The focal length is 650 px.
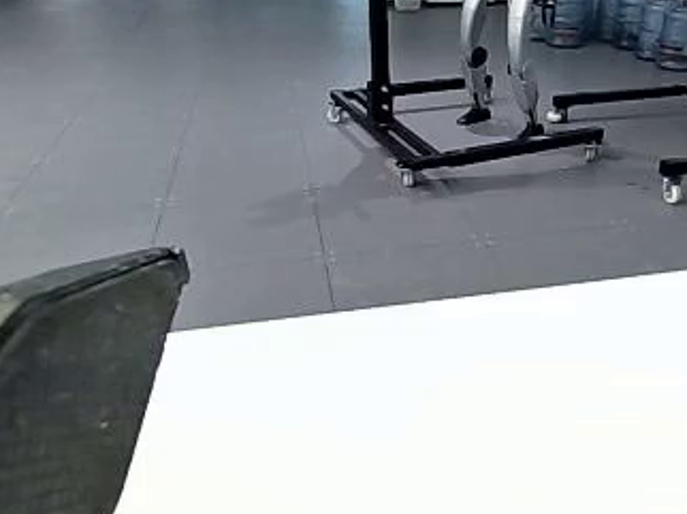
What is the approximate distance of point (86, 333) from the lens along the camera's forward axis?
0.268 feet

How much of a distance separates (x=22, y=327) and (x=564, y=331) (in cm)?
36.6

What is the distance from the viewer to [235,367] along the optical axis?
1.260 feet

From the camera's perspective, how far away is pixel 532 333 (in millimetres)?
393

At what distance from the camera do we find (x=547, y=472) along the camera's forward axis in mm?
305

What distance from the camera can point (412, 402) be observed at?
1.150ft

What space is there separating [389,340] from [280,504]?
126 millimetres

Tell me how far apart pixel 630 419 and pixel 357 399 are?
0.14 meters

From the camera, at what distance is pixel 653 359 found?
36.6 cm

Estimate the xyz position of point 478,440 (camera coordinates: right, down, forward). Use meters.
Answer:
(0.069, 0.092, 0.324)

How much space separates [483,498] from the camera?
0.29m

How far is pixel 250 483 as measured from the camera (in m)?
0.31

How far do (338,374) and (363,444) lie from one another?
5.5cm

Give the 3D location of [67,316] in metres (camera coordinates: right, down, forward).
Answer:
(-0.031, 0.007, 0.078)

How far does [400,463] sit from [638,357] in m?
0.16

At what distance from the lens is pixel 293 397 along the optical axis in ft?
1.18

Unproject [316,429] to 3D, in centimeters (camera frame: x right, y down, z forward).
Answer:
(-1.3, 8.8, 33.9)
